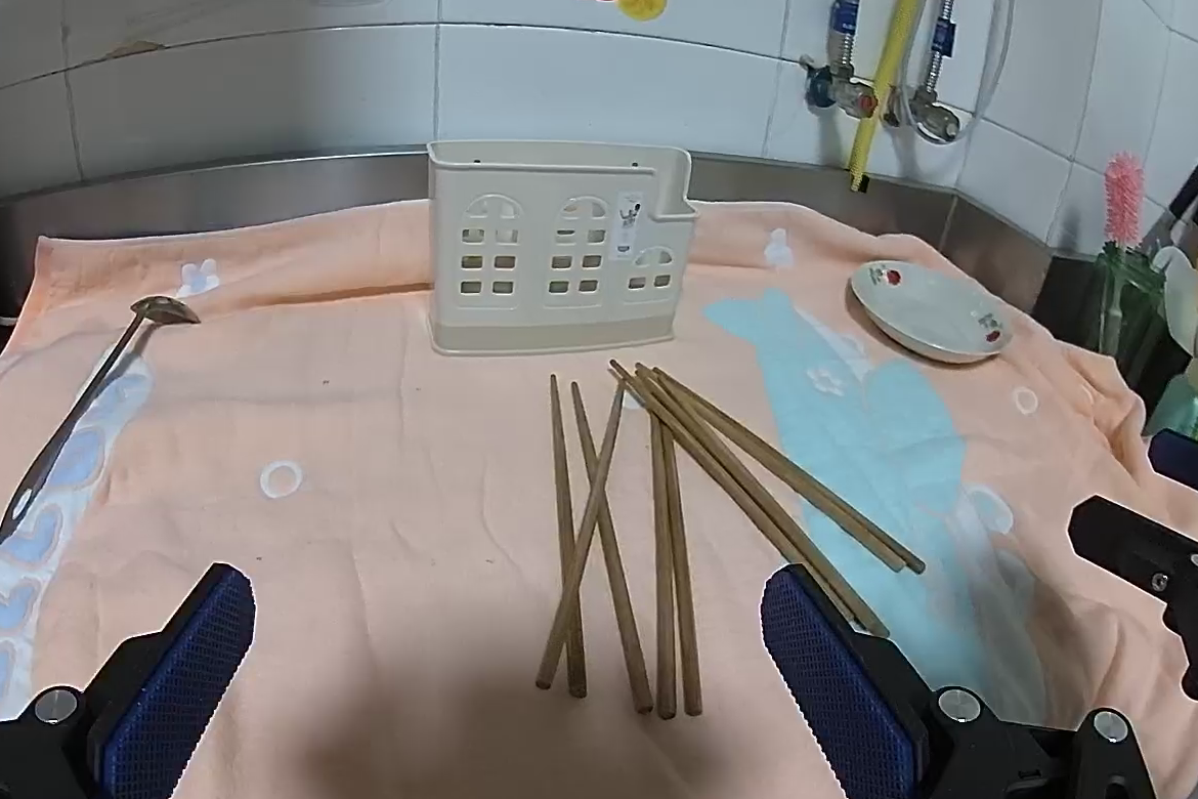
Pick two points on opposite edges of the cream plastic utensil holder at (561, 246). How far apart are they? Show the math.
Actual size ≈ 15.6 cm
Opposite edges: (562, 141), (562, 350)
Apparent size = 350 - 141 = 209 px
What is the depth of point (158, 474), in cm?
32.7
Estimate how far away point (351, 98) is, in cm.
47.3
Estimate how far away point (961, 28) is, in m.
0.494
